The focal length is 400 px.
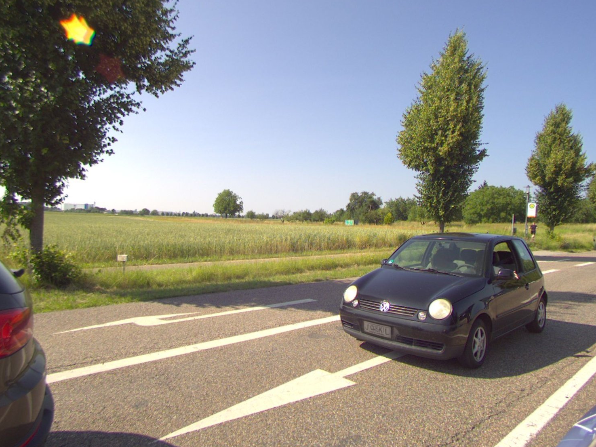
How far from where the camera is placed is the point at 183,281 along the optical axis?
35.5 ft

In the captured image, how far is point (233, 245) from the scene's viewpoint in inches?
741

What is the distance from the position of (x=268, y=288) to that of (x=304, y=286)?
3.28 feet

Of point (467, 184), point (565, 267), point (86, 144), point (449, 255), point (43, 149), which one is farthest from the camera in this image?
point (467, 184)

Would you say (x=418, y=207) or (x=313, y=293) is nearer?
(x=313, y=293)

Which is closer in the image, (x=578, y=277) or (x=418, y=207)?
(x=578, y=277)

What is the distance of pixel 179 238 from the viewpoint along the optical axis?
17.9m

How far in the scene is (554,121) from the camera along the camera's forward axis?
35.3 metres

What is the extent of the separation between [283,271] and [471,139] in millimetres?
12560

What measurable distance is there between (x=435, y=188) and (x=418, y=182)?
1.38m

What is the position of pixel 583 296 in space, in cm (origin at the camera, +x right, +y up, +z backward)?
(631, -157, -946)

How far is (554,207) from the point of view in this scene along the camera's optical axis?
3539 centimetres

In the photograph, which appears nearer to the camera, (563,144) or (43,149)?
(43,149)

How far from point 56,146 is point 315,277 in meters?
7.19

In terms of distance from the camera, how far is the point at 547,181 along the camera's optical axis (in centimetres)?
3510

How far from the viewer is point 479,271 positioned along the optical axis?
514 cm

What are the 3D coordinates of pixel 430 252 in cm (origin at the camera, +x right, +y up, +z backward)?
(207, -45, -652)

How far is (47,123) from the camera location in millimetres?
7691

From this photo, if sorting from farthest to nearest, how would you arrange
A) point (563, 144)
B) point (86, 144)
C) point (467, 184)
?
point (563, 144) → point (467, 184) → point (86, 144)

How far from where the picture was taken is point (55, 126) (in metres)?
7.98

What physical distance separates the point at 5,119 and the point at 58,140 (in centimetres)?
108

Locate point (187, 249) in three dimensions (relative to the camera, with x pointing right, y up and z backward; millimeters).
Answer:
(-4824, -1102, -17139)

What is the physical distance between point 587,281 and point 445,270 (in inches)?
337
